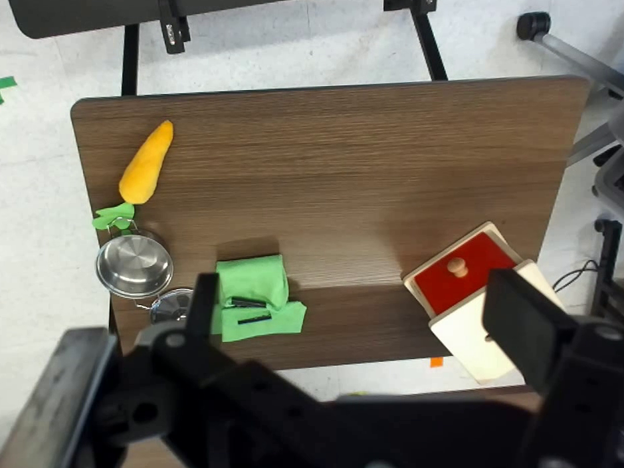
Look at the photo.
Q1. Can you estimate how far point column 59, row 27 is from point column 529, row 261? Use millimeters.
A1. Around 617 millimeters, point to point.

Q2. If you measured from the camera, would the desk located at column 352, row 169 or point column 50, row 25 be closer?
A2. Point column 50, row 25 is nearer.

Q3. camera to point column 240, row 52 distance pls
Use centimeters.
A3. 118.4 centimeters, roughly.

